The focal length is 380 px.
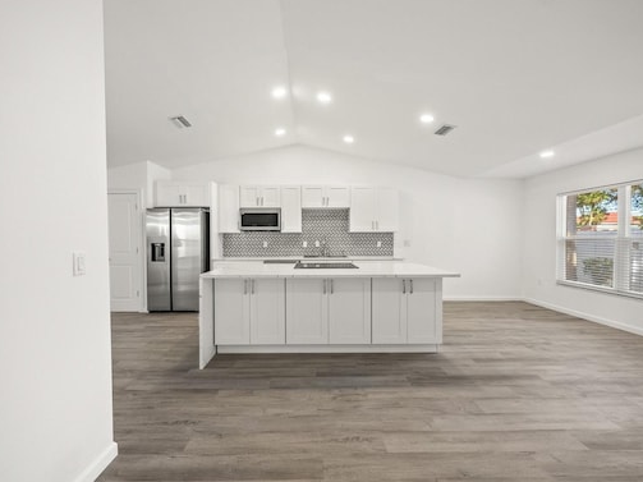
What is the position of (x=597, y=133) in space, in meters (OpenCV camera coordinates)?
(2.87, -1.12, 4.02)

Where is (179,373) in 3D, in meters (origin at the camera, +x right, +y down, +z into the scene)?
(-1.24, 1.16, 3.23)

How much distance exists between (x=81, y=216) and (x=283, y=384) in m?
1.98

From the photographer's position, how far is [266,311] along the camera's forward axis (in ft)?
12.2

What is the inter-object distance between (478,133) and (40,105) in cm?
440

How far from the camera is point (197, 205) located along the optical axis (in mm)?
6147

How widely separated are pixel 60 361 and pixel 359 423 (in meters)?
1.70

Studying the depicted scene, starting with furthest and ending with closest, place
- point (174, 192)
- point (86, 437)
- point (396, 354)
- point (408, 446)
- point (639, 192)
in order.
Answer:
point (174, 192) → point (639, 192) → point (396, 354) → point (408, 446) → point (86, 437)

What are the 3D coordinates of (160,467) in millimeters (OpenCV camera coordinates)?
(-838, 1173, 1920)

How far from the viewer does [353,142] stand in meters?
5.99

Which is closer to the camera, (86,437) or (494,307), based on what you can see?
(86,437)

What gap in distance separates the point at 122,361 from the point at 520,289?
655 cm

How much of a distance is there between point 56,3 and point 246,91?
266 cm

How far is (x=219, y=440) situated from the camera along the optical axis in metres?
2.17

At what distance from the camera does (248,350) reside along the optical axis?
380 cm

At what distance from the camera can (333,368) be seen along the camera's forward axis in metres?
3.37

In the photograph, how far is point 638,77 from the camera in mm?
2848

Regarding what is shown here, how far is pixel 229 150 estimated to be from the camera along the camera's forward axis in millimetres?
6214

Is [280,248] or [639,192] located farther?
[280,248]

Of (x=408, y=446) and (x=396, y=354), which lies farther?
(x=396, y=354)

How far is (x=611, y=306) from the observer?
5007 mm

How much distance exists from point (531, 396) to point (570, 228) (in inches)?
165

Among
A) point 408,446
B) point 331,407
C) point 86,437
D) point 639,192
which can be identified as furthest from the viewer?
point 639,192
